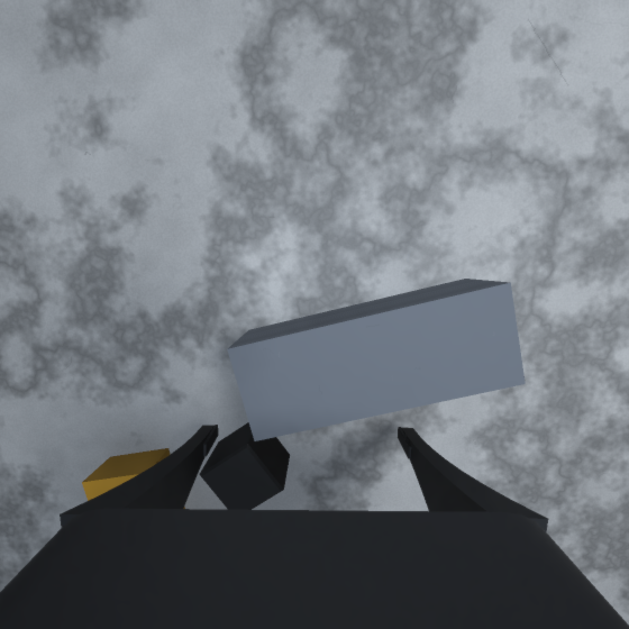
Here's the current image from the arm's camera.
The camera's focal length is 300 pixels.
Query: lateral/vertical alignment correction for the cube near (246, 470)
(Unit: cm)
Result: 2.5 left; 0.9 down
Query: Along the approach axis only, how far from the fingertips to the spot at (198, 2)? (Unit: cm) Leave out the unit.
Result: 1.2
Query: Align with the block near (379, 357): left or right?
Result: right
Query: which direction should the robot hand go, and how much, to face the spot at (198, 2) straight on
(Unit: cm)
Result: 4.2 left; 17.2 up
Query: I'm trying to aim at the spot at (185, 183) — tell me the sideways and up/down shift. (Unit: cm)
Result: 5.2 left; 10.6 up
Query: Give the horizontal offset in the image from the fingertips to the spot at (21, 335). (Unit: cm)
Result: 13.3 left
Query: Distance the end effector must still advance to draw level with the spot at (21, 335)? (Unit: cm) Leave out the unit.
Result: 1.6
Query: How far does the arm still need to advance before the fingertips are even with the spot at (185, 183)? (Unit: cm) Leave out the unit.
Result: 1.2
